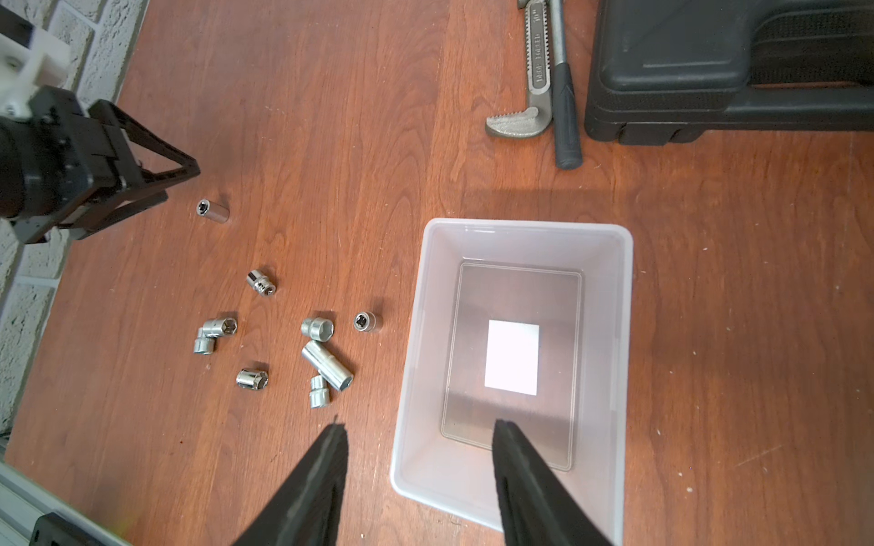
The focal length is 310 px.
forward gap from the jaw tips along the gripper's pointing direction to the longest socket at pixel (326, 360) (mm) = 139
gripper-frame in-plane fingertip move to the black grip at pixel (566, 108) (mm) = 110 to the right, 86 up
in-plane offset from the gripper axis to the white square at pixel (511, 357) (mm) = 63 to the right, 67 down
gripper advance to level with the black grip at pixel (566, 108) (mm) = 205
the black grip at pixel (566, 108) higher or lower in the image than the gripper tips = higher
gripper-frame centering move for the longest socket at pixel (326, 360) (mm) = 84 to the left, 94 down
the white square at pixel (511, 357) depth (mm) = 224
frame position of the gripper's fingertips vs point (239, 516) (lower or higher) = higher
